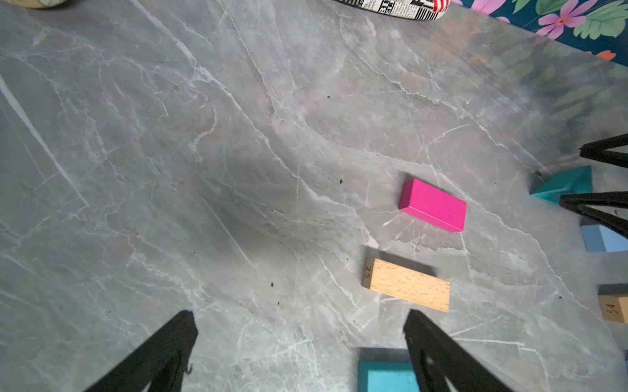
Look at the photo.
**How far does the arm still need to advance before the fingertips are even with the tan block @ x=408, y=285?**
7.2 centimeters along the approach axis.

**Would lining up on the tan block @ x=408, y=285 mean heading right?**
yes

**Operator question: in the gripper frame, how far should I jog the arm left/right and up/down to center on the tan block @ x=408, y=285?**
You'd move 8.7 centimeters right and 5.9 centimeters down.

